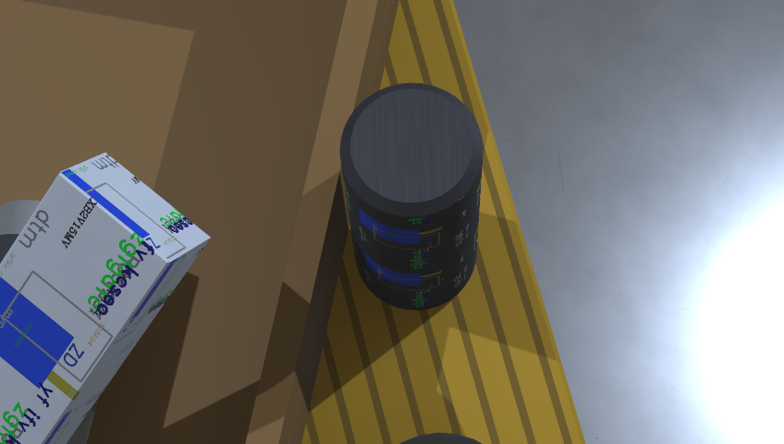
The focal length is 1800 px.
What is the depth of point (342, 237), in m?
0.774
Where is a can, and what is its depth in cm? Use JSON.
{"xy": [413, 193], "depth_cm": 65.5}
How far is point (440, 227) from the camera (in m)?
0.674
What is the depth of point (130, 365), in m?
0.772
